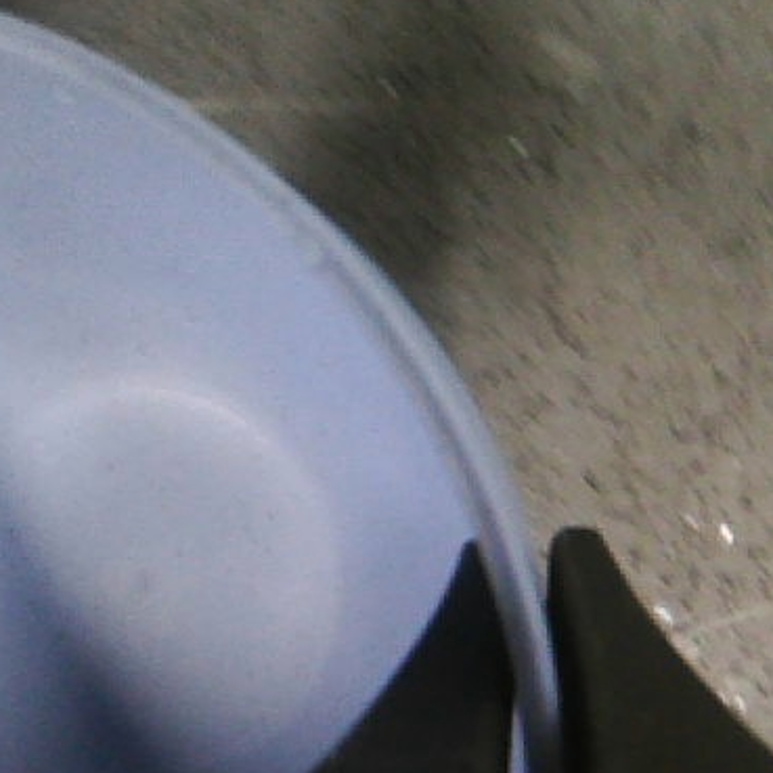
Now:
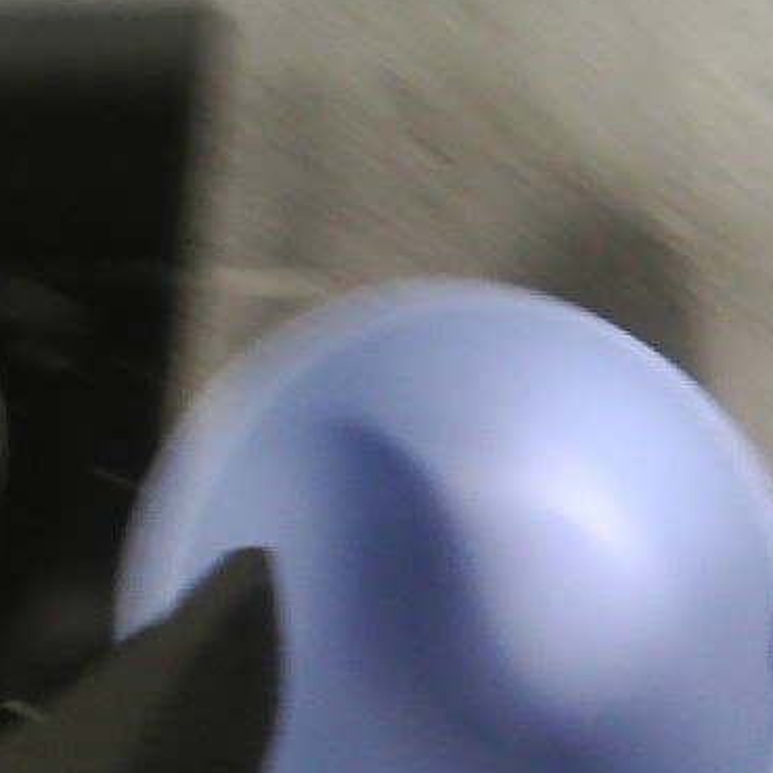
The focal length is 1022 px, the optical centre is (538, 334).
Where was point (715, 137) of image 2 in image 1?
out of view
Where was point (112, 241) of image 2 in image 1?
out of view
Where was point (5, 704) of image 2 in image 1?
out of view
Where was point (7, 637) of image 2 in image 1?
out of view
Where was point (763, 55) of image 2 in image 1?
out of view
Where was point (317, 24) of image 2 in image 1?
out of view
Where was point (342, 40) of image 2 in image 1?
out of view
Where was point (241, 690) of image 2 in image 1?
on the gripper
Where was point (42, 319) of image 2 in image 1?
out of view
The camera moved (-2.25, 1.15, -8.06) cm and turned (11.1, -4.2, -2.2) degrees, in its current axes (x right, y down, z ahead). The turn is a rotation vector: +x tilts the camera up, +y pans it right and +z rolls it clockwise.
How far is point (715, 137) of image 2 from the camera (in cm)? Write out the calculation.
In image 1: out of view, so can't triangulate
Depth by eye ≈ 32.0 cm
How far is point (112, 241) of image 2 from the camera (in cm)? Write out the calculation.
In image 1: out of view, so can't triangulate
Depth by eye ≈ 34.0 cm
